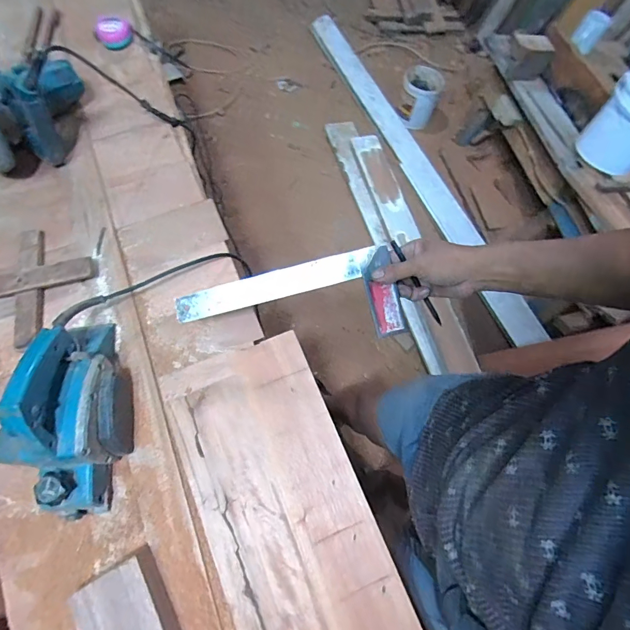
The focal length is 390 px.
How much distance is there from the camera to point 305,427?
0.577 metres

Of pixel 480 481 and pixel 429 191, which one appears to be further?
pixel 429 191

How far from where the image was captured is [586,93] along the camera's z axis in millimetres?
1291

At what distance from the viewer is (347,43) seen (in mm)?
2205

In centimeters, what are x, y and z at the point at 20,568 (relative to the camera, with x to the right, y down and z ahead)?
(-41.4, 35.6, 55.1)

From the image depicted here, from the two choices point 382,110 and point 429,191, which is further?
point 382,110

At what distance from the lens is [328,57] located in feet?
7.120

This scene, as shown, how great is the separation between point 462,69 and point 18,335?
8.008 feet

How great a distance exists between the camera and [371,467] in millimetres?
1251

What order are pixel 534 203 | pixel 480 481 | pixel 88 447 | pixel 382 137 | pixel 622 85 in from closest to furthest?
pixel 480 481 → pixel 88 447 → pixel 622 85 → pixel 534 203 → pixel 382 137

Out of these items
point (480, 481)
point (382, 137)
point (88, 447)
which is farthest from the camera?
point (382, 137)

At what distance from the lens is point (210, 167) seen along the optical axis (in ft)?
5.551

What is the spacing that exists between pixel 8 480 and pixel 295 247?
121.1 centimetres

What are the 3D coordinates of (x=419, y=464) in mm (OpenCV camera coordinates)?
(148, 212, 554)

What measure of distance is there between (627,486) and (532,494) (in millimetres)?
78

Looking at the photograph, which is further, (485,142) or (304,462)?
(485,142)

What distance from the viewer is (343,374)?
4.651 feet

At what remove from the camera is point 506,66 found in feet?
4.367

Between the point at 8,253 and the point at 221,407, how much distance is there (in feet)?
1.565

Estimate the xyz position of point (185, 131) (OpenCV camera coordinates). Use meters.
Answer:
(-0.266, -0.378, 0.808)

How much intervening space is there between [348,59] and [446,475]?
2.376 meters

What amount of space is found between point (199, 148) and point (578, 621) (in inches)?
72.66

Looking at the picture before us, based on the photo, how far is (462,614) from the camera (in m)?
0.424
